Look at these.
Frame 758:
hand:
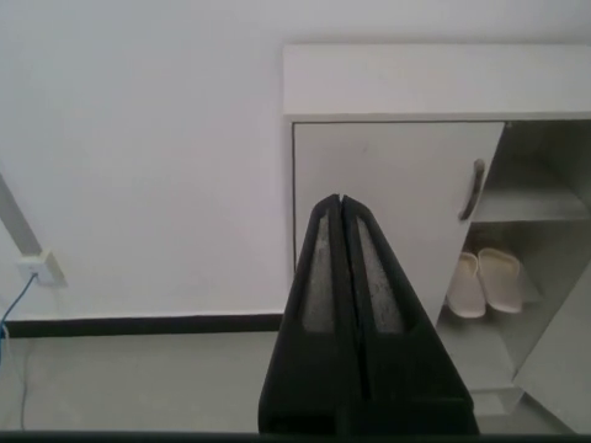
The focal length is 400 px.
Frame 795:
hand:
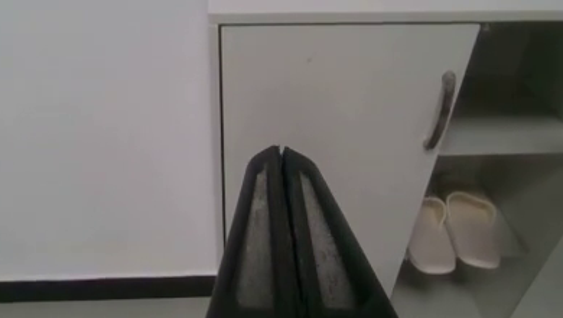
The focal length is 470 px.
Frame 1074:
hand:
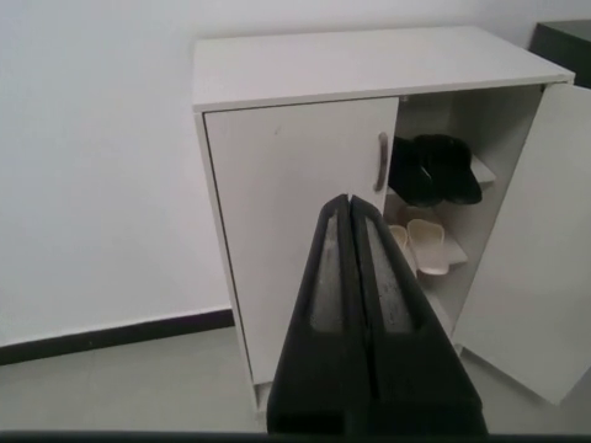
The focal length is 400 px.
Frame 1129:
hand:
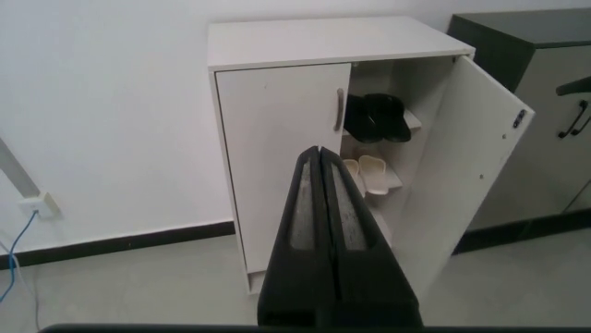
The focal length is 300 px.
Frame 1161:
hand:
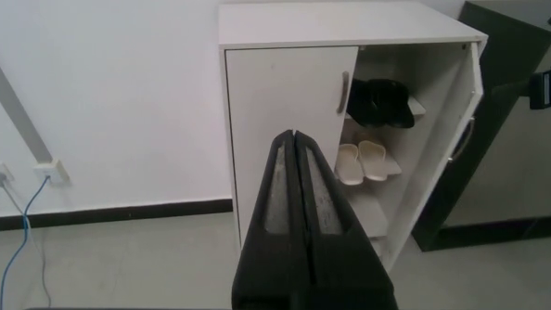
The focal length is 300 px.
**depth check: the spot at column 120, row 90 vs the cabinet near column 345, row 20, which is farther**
My answer is the spot at column 120, row 90.

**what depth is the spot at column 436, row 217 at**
About 36.8 in.

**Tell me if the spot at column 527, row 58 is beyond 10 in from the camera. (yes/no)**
Yes

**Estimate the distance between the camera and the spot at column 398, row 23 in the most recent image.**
It's about 23.0 in away.

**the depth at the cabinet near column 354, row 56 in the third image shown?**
About 21.7 in from the camera.

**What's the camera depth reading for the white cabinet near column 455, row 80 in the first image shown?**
That's 19.0 in.

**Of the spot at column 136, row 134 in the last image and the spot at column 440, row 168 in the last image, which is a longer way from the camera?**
That would be the spot at column 136, row 134 in the last image.

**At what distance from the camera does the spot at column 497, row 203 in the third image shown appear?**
Roughly 26.5 in from the viewpoint.

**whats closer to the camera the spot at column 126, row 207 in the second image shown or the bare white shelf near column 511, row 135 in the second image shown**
The bare white shelf near column 511, row 135 in the second image shown, it seems.

